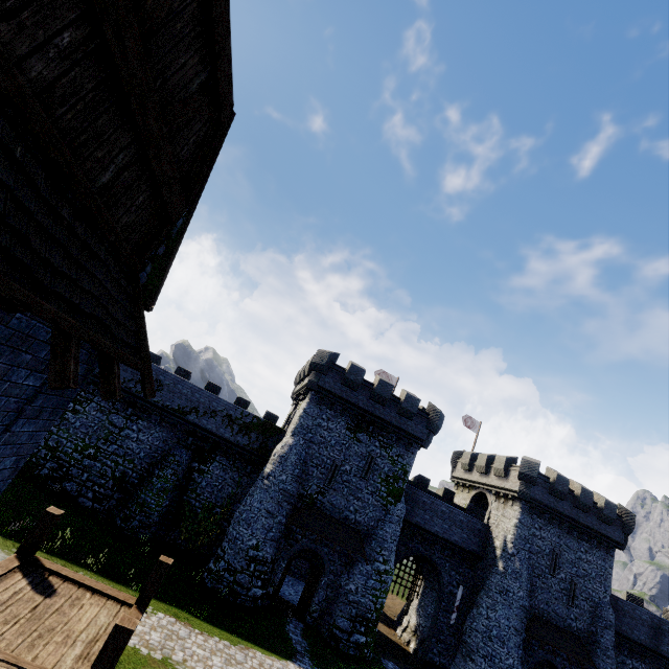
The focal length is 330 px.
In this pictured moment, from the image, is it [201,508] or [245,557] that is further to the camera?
[201,508]

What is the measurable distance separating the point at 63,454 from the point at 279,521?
630 inches

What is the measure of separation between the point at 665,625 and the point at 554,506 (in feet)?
46.0

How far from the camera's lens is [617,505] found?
28.8 m

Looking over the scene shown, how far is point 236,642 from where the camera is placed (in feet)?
52.9

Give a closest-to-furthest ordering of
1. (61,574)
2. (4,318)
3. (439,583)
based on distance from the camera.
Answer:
(4,318), (61,574), (439,583)

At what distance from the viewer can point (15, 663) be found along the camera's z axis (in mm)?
5305

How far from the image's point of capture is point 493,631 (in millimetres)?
24094

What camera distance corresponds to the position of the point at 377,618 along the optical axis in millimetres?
22500

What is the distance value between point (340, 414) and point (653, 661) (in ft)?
111

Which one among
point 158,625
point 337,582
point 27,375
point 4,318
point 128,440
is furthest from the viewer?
point 128,440

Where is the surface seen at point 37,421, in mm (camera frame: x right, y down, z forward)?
(-4275, 1255, 4809)

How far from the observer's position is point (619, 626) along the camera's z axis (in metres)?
28.5

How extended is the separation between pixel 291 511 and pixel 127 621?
62.3ft

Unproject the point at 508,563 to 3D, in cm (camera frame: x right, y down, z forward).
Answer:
(1363, 1796, 2619)

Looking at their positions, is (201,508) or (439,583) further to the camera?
(439,583)

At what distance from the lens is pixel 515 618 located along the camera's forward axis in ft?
80.2

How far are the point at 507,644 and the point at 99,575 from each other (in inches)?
1051

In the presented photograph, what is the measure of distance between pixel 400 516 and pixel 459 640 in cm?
1201

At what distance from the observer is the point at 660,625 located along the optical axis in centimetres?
2841

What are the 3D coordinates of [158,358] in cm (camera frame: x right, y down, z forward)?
(-1592, 213, 3023)

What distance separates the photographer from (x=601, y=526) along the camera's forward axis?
28469 millimetres

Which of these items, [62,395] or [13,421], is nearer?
[13,421]
